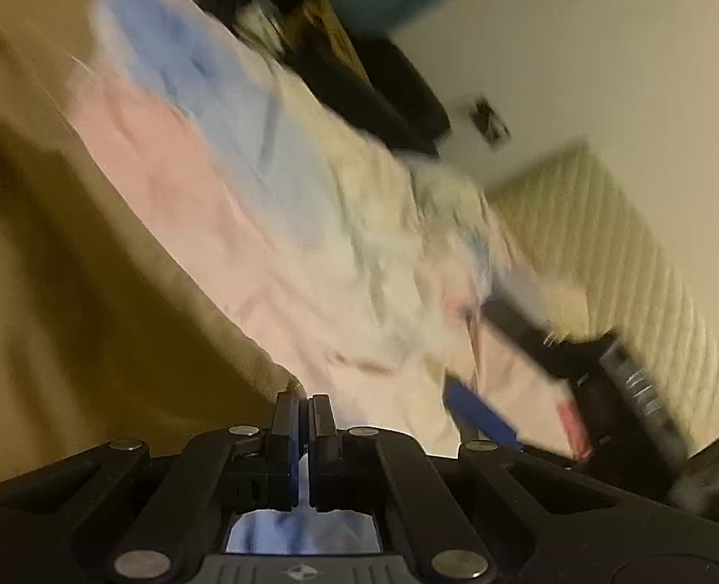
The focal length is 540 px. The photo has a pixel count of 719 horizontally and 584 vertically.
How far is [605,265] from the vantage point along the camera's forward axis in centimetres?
138.3

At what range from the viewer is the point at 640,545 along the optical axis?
0.060m

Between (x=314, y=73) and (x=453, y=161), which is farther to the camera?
(x=453, y=161)

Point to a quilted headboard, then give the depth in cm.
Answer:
(654, 280), 131.2 cm

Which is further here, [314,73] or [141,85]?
[314,73]

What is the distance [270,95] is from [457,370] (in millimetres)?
468

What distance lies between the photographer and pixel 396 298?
69.9 centimetres

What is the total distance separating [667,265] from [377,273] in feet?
3.382

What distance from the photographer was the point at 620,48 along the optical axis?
61.05 inches

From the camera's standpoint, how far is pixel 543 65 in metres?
1.696

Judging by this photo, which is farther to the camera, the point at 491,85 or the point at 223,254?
the point at 491,85

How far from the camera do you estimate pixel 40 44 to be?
316mm

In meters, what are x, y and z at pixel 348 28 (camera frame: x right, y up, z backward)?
(-0.026, 1.043, -1.976)

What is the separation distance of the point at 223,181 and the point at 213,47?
250 millimetres

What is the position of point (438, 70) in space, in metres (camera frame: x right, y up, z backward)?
(0.315, 0.838, -1.930)

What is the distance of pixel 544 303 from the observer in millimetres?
1065

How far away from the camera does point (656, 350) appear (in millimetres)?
1260

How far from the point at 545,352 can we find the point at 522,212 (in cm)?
138.2
